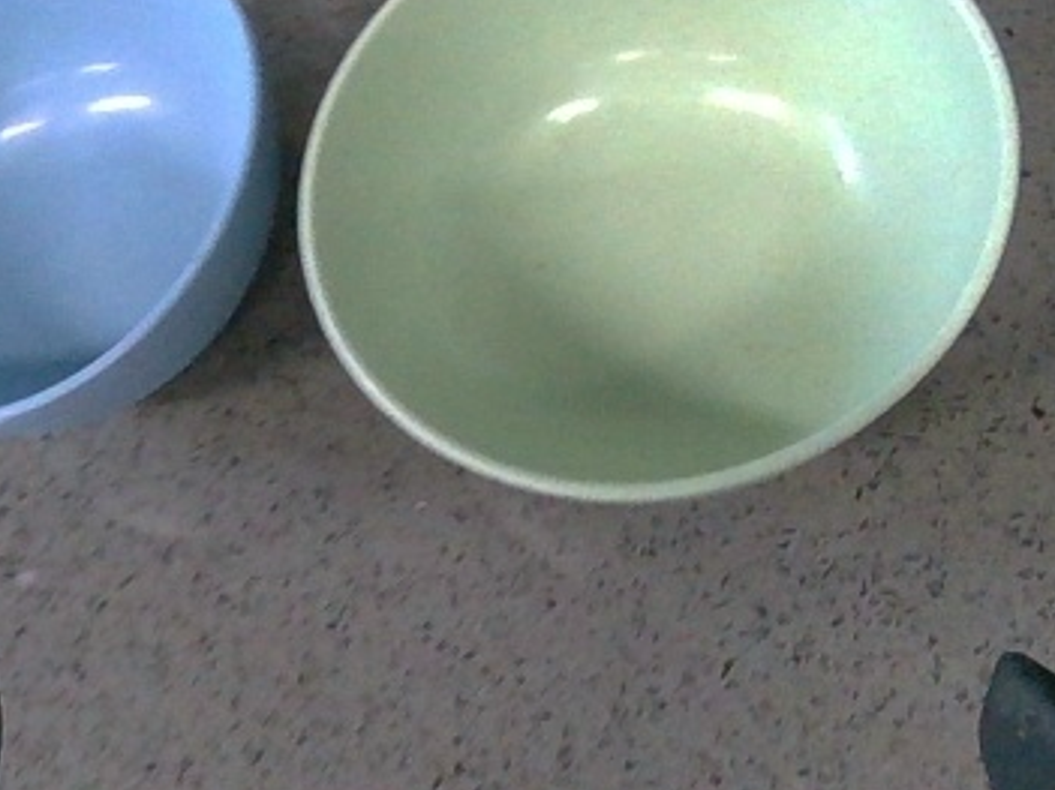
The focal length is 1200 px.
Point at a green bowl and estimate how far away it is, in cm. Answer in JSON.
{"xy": [659, 166], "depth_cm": 27.6}
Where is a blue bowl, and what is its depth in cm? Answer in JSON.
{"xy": [19, 211], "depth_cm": 32.7}
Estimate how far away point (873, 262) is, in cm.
24.6
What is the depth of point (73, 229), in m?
0.325
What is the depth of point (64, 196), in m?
0.327
